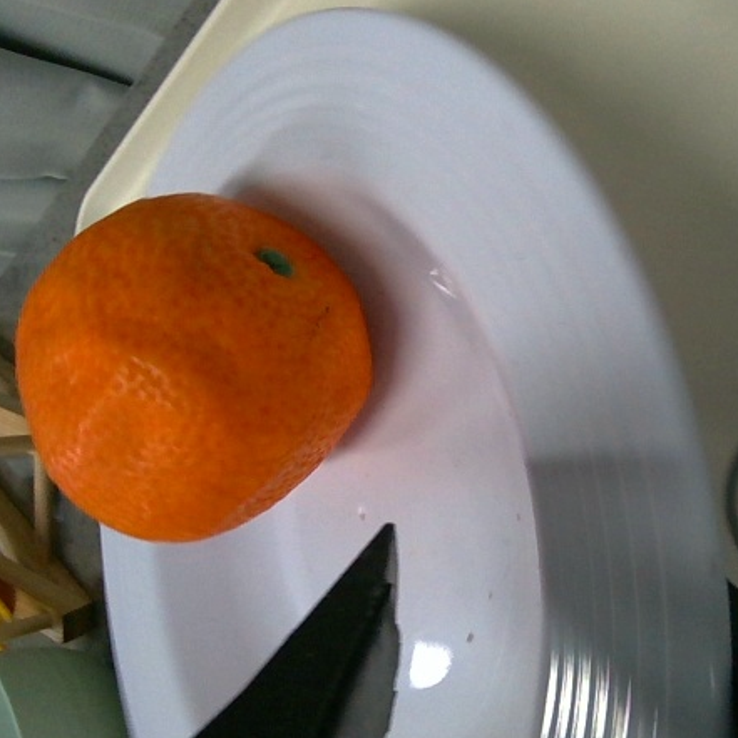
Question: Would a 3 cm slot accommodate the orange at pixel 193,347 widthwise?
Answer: nope

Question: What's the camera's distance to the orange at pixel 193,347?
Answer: approx. 0.126 m

